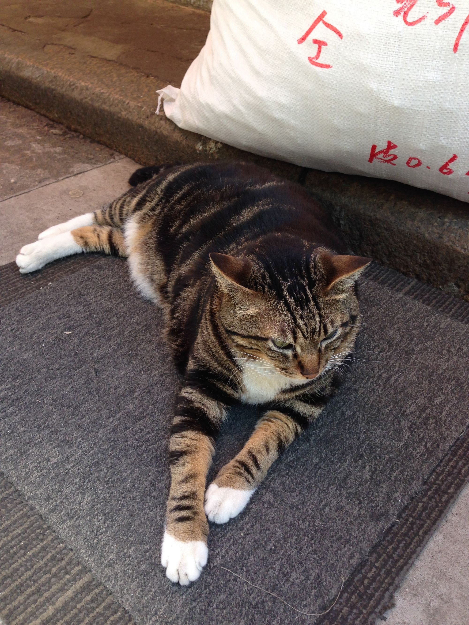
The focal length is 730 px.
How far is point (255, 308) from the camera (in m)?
0.578
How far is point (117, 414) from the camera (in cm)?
66.5
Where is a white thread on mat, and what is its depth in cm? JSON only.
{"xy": [283, 600], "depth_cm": 54.3}
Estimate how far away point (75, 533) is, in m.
0.576
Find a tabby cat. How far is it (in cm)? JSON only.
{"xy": [226, 319], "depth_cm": 60.1}
